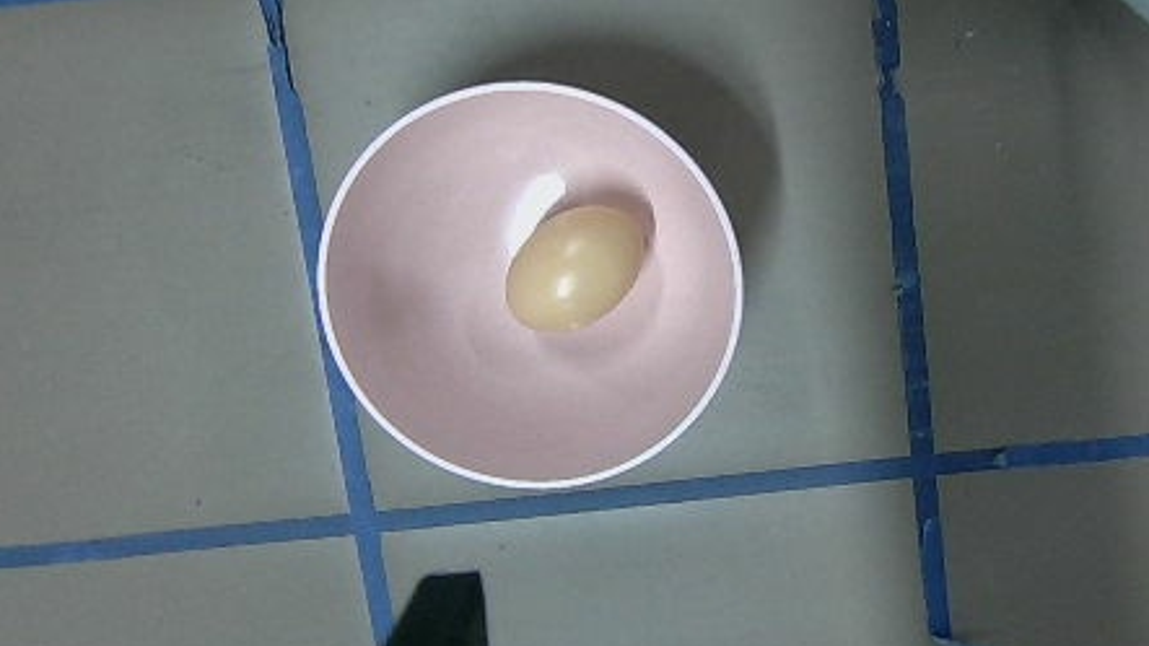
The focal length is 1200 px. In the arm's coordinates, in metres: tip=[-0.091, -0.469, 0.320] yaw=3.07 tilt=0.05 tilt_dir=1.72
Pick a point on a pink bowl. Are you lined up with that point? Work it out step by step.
Pink bowl: pixel (504, 403)
Going straight down, the gripper lands at: (779, 182)
Error right in the image: about -0.110 m
Error up in the image: about -0.081 m
Image right, in the arm's axes = (cos(yaw), sin(yaw)) = (cos(3.07), sin(3.07)) = (-0.997, 0.072)
Image up, in the arm's axes = (-sin(yaw), cos(yaw)) = (-0.072, -0.997)
Move = error right * image right + error up * image up = -0.110 * (-0.997, 0.072) + (-0.081) * (-0.072, -0.997) = (0.116, 0.073) m
Goal = tip + move = (-0.091, -0.469) + (0.116, 0.073) = (0.025, -0.396) m
Length of the move = sqrt(0.116^2 + 0.073^2) = 0.137 m
Lined up (within 0.02 m)? 0.137 >= 0.02, so no
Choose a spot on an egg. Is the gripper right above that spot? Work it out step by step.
Egg: pixel (574, 268)
Going straight down, the gripper lands at: (779, 182)
Error right in the image: about -0.079 m
Error up in the image: about -0.024 m
Image right, in the arm's axes = (cos(yaw), sin(yaw)) = (cos(3.07), sin(3.07)) = (-0.997, 0.072)
Image up, in the arm's axes = (-sin(yaw), cos(yaw)) = (-0.072, -0.997)
Move = error right * image right + error up * image up = -0.079 * (-0.997, 0.072) + (-0.024) * (-0.072, -0.997) = (0.080, 0.018) m
Goal = tip + move = (-0.091, -0.469) + (0.080, 0.018) = (-0.011, -0.451) m
Length of the move = sqrt(0.080^2 + 0.018^2) = 0.082 m
Lined up (within 0.02 m)? 0.082 >= 0.02, so no
